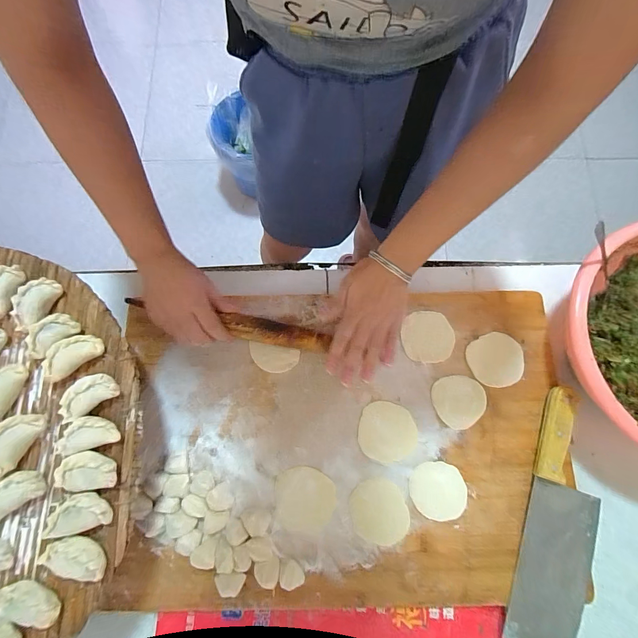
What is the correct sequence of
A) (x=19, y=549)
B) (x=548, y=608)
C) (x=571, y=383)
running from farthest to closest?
1. (x=571, y=383)
2. (x=548, y=608)
3. (x=19, y=549)

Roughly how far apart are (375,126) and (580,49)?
0.198 meters

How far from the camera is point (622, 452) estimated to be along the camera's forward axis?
1.443 ft

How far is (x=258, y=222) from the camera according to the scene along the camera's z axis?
1.313 m

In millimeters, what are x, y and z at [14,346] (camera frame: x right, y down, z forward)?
(-317, 28, 346)

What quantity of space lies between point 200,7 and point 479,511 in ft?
6.332

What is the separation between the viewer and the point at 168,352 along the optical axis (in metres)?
0.443

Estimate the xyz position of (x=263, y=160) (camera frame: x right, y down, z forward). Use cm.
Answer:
(-8.9, -25.4, 53.2)

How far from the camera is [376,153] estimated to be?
43.4 cm

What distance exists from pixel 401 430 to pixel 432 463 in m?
0.053

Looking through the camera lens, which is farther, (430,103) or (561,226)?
(561,226)

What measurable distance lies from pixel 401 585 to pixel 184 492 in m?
0.269

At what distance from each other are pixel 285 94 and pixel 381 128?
4.76 inches

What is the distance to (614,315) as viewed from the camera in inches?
17.99

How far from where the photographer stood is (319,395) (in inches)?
16.85

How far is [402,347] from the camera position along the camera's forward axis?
441 mm

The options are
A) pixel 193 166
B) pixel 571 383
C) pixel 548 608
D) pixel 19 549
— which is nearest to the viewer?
pixel 19 549

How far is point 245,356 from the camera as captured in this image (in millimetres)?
440

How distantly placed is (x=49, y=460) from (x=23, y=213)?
1.511 metres

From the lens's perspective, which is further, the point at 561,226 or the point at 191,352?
the point at 561,226

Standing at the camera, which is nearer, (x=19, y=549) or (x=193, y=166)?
(x=19, y=549)

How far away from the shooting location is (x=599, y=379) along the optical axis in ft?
1.178

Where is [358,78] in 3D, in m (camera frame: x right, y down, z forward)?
(0.042, -0.254, 0.351)
